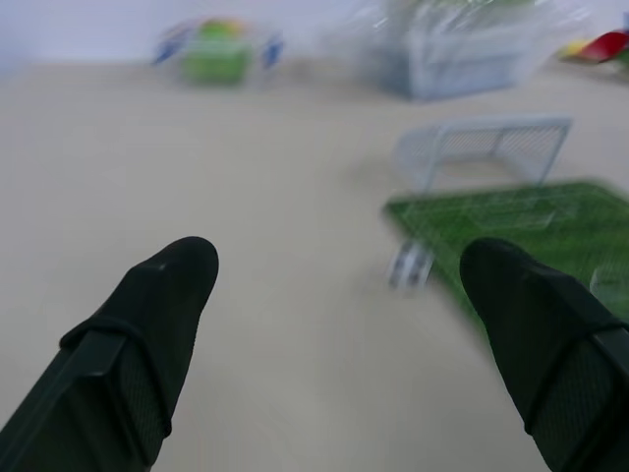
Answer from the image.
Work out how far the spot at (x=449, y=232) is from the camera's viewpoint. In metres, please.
0.259
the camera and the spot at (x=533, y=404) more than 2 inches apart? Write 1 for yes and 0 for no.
1
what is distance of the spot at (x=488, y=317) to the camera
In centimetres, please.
9.2
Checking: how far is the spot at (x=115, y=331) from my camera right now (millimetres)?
63
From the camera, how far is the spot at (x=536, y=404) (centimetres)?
7.2
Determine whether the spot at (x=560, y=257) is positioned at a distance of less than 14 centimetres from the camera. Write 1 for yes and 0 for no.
0
